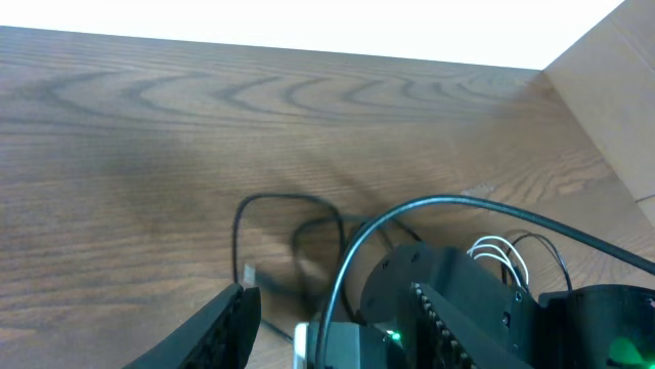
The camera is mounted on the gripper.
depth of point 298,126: 48.2cm.
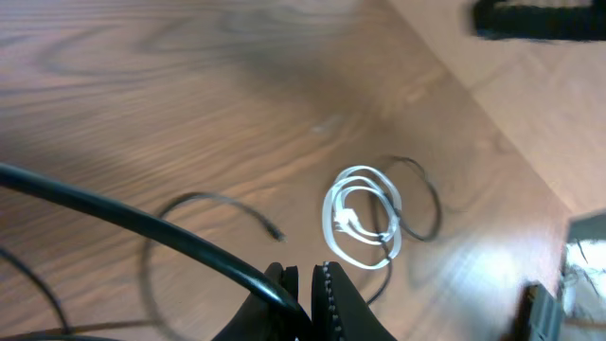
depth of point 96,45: 35.8cm.
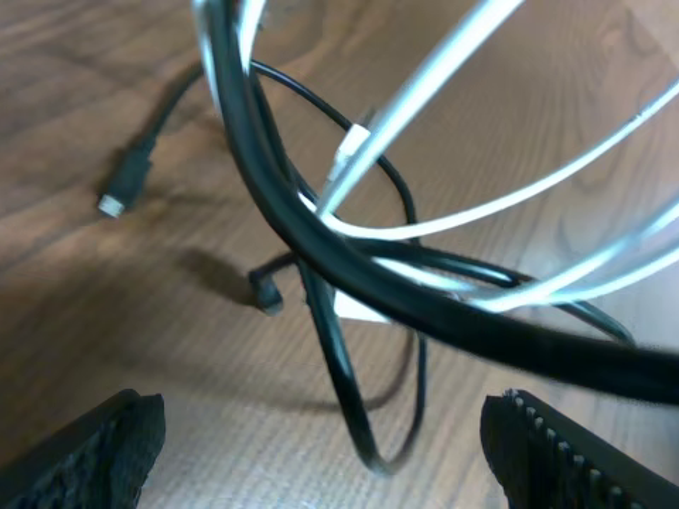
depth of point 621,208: 38.6cm.
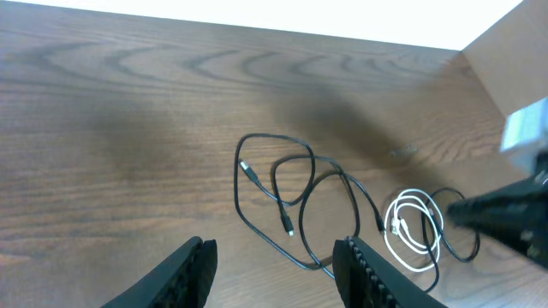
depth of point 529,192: 20.1cm.
